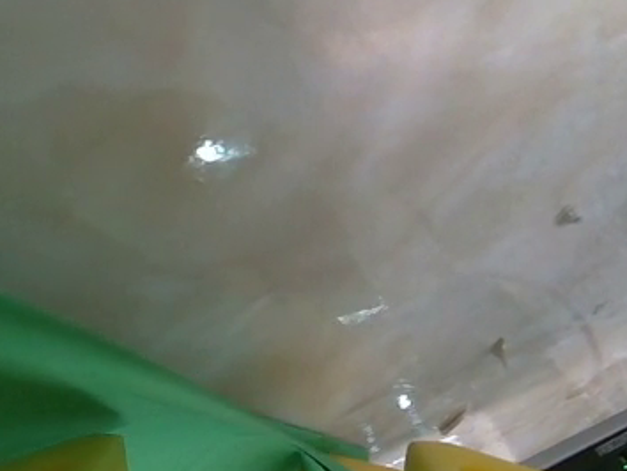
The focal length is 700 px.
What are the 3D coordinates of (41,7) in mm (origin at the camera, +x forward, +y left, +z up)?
(58, 24, 20)

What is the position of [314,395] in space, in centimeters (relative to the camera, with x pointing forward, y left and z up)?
(15.5, 0.0, -3.5)

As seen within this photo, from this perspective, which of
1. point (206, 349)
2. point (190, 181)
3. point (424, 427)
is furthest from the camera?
point (424, 427)

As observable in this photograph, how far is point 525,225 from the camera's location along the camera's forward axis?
0.15 m

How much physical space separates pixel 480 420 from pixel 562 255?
0.329ft

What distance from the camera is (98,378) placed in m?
0.10

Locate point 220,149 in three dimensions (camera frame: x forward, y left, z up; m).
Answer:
(0.083, 0.011, 0.010)

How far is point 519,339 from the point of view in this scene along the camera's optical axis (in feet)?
0.67

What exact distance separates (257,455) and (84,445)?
0.07 m

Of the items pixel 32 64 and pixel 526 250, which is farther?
pixel 526 250

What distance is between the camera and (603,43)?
111mm

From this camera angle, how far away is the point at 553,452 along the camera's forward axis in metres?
0.39

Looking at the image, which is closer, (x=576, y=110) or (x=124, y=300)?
(x=124, y=300)

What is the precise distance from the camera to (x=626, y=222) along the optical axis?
0.582 ft

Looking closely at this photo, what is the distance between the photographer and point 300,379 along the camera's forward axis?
0.474 ft

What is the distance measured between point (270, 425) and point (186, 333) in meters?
0.05

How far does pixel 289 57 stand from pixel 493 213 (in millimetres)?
70

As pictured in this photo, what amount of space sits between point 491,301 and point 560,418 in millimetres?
192

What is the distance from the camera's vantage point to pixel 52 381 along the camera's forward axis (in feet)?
0.30

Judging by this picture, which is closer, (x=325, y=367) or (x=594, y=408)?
(x=325, y=367)

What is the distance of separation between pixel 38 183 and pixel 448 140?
0.06m

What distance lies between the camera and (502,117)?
111 mm

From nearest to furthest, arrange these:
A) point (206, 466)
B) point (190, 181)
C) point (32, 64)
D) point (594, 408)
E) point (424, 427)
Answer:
point (32, 64) → point (190, 181) → point (206, 466) → point (424, 427) → point (594, 408)
